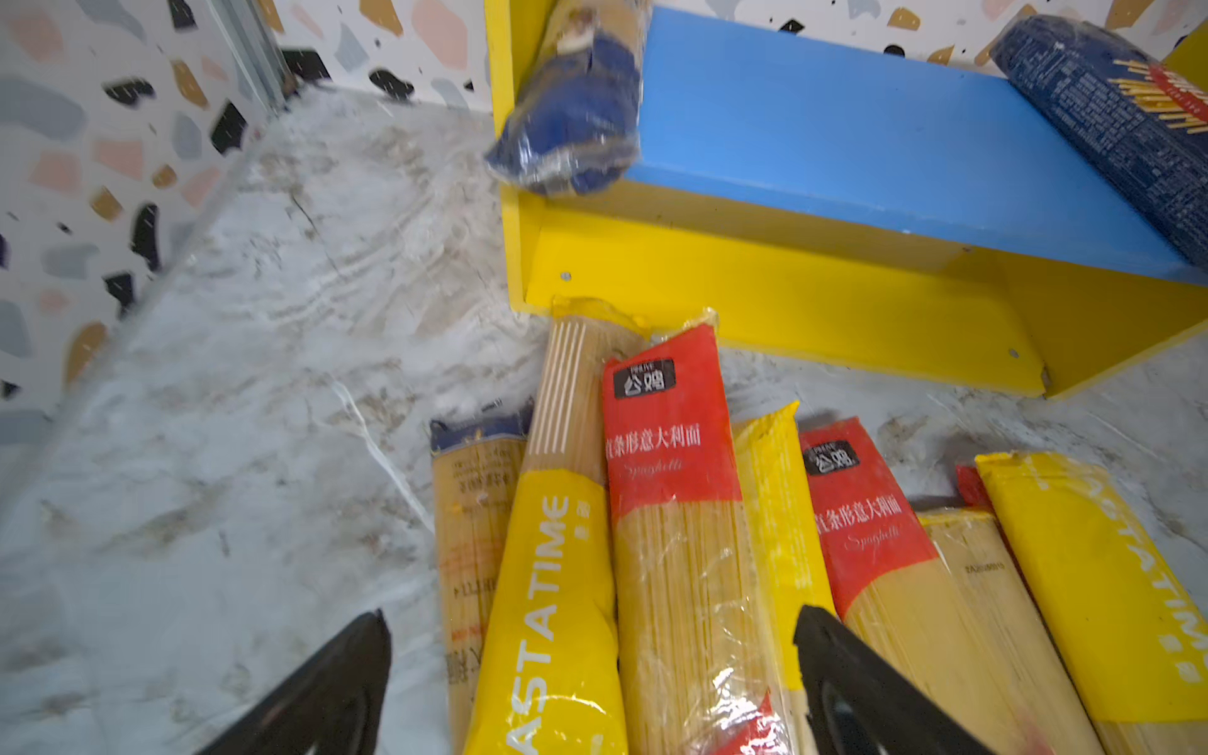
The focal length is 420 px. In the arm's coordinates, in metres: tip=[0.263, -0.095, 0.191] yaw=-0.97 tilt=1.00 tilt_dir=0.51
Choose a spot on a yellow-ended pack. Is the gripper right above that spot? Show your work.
Yellow-ended pack: at (555, 555)
Where the gripper would land: (555, 654)
Error right in the image ~ -0.001 m
Error up in the image ~ 0.043 m
Image right, in the arm's axes = (cos(yaw), sin(yaw)) = (cos(-0.97), sin(-0.97)) = (0.565, -0.825)
Image up, in the arm's axes = (-sin(yaw), cos(yaw)) = (0.825, 0.565)
Move = error right * image right + error up * image up = -0.001 * (0.565, -0.825) + 0.043 * (0.825, 0.565) = (0.035, 0.025) m
Goal = tip + move = (0.263, -0.095) + (0.035, 0.025) = (0.298, -0.070) m
Distance to move = sqrt(0.035**2 + 0.025**2) = 0.043 m
Lined up (within 0.02 m)? 0.043 >= 0.02, so no
